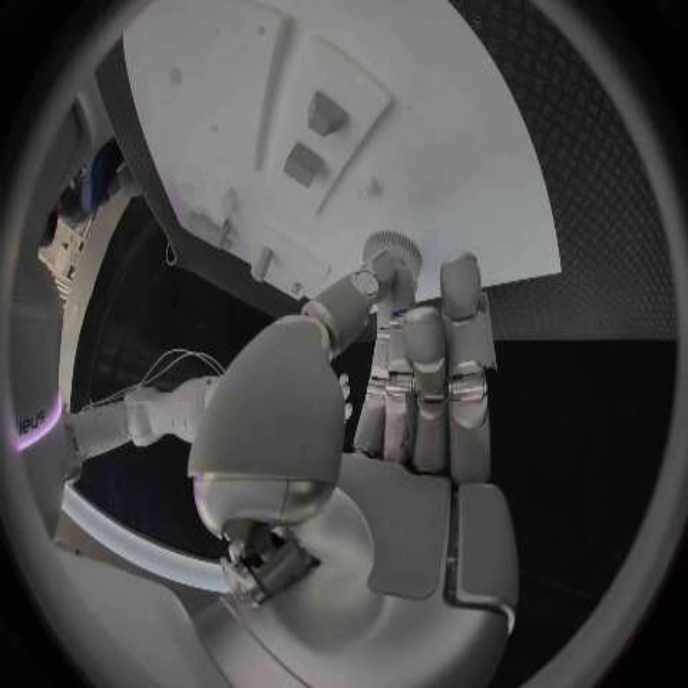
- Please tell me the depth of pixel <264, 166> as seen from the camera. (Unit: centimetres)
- Close to 13.4 centimetres.
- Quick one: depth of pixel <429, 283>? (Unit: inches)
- Somewhere near 8.1 inches.
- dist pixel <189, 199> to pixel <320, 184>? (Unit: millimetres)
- I get 192 millimetres.
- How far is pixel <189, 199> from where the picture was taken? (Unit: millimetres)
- 174 millimetres, roughly.
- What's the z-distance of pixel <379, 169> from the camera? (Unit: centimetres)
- About 11.4 centimetres from the camera.
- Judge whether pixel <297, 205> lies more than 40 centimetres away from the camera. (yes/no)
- no
